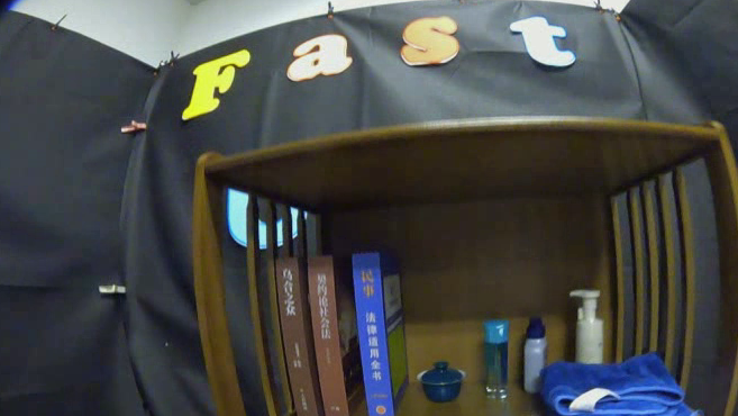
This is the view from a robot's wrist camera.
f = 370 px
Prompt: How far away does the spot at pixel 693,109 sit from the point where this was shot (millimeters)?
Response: 767 mm

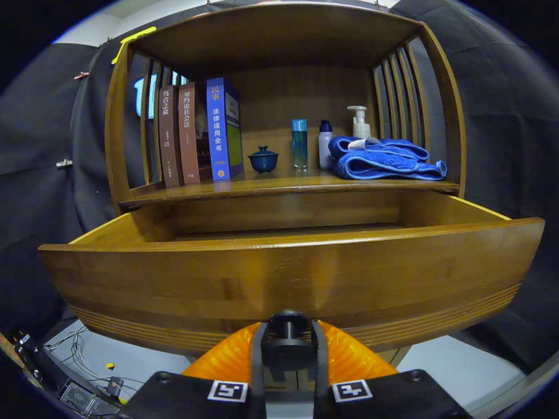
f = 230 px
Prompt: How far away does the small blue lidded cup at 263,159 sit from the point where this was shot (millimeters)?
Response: 494 mm

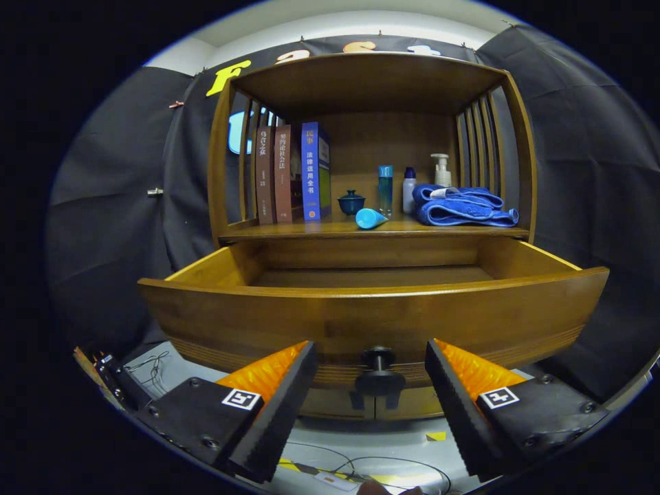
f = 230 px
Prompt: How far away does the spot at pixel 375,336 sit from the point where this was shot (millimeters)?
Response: 150 mm

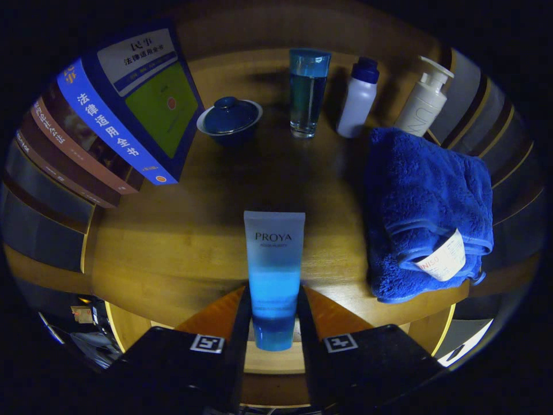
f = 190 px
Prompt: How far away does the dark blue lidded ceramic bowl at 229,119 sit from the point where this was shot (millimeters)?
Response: 169 mm

